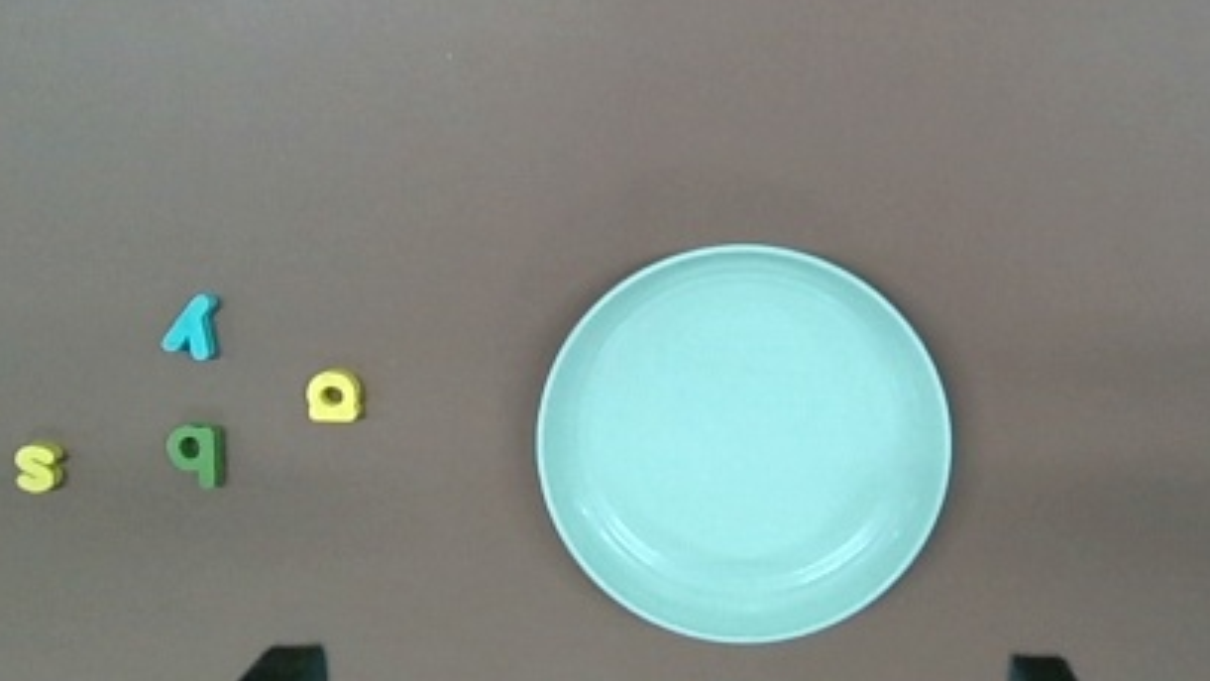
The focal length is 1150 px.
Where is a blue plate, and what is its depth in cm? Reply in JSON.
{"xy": [741, 435], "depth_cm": 57.2}
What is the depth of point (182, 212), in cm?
56.5
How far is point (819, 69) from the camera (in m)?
0.547
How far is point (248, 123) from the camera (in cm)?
55.8
